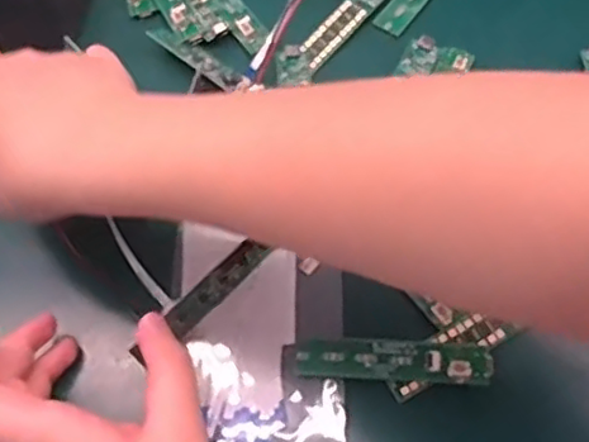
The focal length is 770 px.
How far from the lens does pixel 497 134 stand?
22.2 cm

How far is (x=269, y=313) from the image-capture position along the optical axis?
35.7 centimetres

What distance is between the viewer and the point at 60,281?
0.41 meters

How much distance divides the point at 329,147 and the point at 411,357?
0.13 meters

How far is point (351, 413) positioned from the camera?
1.100ft

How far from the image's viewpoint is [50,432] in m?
0.28

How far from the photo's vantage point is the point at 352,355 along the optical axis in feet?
1.13

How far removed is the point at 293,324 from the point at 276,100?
12.6 cm

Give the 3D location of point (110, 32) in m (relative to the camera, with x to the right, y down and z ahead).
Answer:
(-0.106, -0.110, 0.439)

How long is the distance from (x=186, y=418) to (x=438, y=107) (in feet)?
0.51

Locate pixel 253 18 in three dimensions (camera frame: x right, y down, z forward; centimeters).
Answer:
(-2.3, -11.7, 43.5)

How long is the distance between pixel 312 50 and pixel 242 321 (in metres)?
0.16

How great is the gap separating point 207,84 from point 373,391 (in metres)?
0.18

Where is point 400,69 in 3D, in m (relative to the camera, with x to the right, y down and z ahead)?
(0.058, -0.082, 0.411)

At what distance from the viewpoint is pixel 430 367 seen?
33.5 centimetres

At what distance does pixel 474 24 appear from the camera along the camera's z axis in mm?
429

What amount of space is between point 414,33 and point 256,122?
0.20m

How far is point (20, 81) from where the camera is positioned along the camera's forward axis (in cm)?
31.9
